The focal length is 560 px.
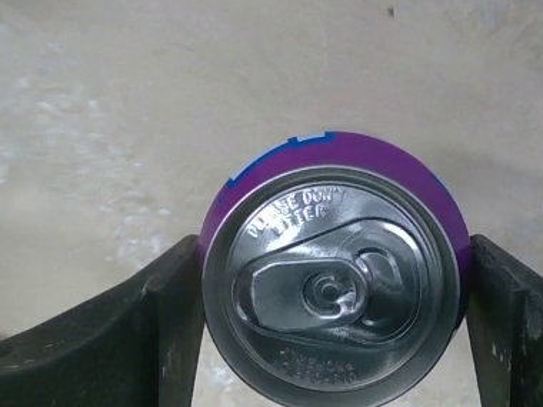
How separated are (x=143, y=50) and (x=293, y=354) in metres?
0.238

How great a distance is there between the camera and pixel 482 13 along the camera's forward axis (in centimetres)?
29.7

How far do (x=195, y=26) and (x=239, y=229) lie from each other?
8.62 inches

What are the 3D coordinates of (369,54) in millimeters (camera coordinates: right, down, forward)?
(54, -82, 304)

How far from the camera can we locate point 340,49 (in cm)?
30.6

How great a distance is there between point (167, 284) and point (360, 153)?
4.9 centimetres

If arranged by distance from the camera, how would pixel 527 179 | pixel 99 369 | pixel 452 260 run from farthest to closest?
pixel 527 179 → pixel 452 260 → pixel 99 369

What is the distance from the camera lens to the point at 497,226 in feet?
0.997

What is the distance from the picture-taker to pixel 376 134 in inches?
12.08

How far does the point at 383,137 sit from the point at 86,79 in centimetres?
16.7

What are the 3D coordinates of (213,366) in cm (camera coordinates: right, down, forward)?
(-3.2, 9.1, 32.5)

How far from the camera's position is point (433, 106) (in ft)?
0.993

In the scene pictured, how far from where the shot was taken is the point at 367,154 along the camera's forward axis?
123mm

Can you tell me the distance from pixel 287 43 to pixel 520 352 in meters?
0.246

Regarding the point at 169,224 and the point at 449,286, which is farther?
the point at 169,224

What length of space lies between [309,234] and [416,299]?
27mm

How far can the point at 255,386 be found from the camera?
0.416 ft

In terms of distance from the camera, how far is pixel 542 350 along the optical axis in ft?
0.275

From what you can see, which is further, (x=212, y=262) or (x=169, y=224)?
(x=169, y=224)

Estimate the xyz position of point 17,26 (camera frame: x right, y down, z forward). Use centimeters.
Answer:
(-13.8, -9.8, 32.2)

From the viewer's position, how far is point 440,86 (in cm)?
30.2

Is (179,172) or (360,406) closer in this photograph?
(360,406)

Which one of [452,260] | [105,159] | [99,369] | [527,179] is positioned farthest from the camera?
[105,159]
